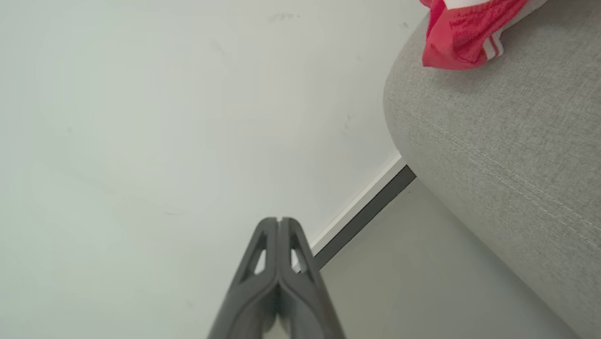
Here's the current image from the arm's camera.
From the viewpoint of this photo, the point at 444,107 is 31 cm away.
In camera coordinates, the point at 337,94 has a depth of 68 cm.
The z-distance from the camera to the point at 319,134 is 70 cm.
